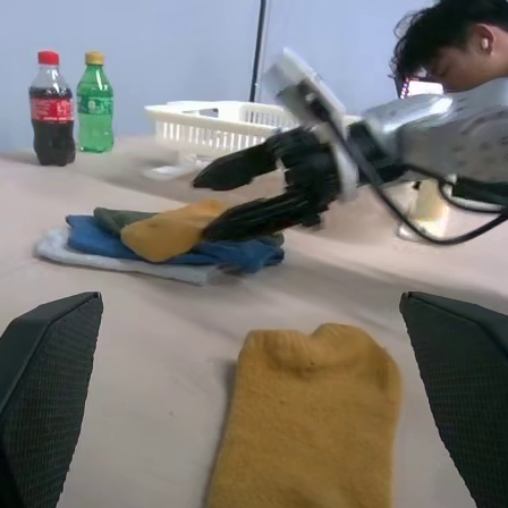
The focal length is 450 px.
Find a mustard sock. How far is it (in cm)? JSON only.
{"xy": [303, 473], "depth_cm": 18.8}
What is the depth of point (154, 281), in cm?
36.1
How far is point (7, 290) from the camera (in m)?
0.330
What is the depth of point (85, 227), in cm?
41.3
